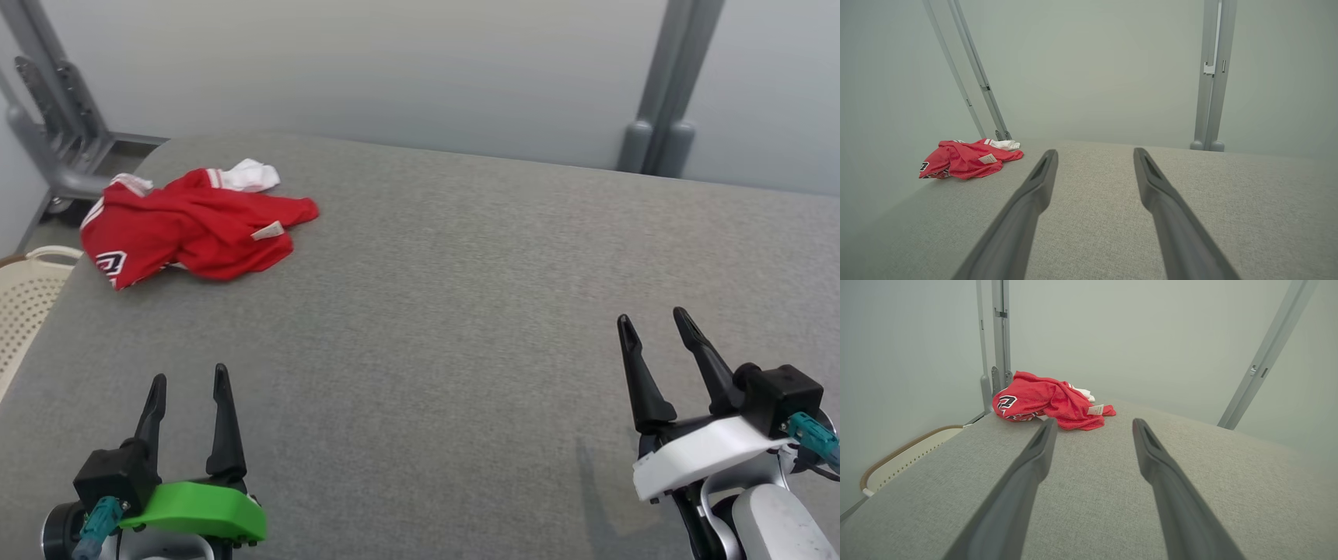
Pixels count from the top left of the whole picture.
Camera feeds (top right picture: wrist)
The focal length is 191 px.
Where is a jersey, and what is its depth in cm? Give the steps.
Pixel: (961, 160)
Edges: (924, 161), (1021, 157)
Size in pixels = √((1021 − 924)² + (161 − 157)²) = 97 px
Physical size ≈ 22.4 cm
Depth = focal length × physical size / size in pixels = 191 × 22.4 / 97 = 44.1 cm
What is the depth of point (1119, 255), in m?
0.223
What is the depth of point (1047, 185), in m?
0.089
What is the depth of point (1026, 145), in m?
0.555
